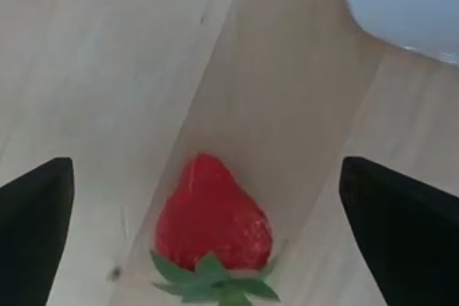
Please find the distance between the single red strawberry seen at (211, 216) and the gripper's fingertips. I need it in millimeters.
11 millimeters

